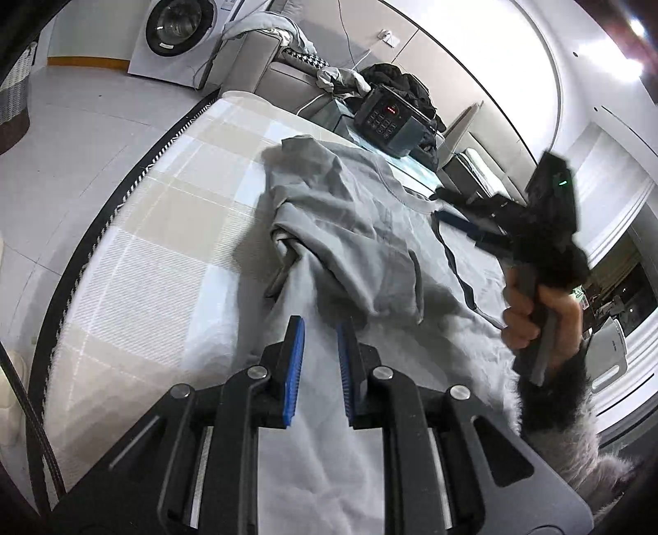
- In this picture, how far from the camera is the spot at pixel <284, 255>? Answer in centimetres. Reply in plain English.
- Looking through the camera, the spot at pixel <284, 255> is about 18.9 cm away.
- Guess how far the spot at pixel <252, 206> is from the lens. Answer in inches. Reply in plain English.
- Along the camera's viewing axis, the spot at pixel <252, 206> is 8.7 in out.
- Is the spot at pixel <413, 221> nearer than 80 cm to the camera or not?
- yes
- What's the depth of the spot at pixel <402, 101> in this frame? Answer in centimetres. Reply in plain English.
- The spot at pixel <402, 101> sits 75.8 cm from the camera.
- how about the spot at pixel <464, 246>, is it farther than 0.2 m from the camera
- yes
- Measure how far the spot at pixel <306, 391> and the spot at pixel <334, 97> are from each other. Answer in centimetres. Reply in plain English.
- The segment joining the spot at pixel <306, 391> and the spot at pixel <334, 97> has a length of 144.1 cm.
